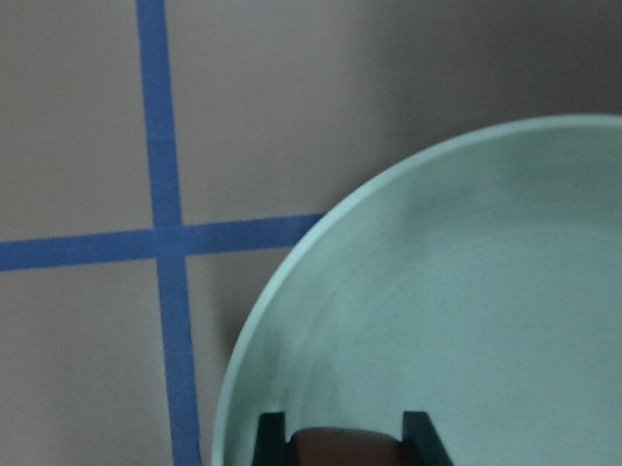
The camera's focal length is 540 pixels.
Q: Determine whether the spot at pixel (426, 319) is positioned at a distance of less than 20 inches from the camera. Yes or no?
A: Yes
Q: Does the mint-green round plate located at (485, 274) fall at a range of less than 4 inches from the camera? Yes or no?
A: No
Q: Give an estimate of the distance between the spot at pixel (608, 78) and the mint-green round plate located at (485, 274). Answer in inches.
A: 3
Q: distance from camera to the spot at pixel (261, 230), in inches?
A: 7
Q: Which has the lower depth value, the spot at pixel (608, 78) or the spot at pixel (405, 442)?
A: spot at pixel (405, 442)
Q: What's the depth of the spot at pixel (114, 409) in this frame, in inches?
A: 7
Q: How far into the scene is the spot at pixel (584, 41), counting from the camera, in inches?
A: 7
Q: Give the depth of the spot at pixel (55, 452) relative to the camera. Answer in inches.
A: 7
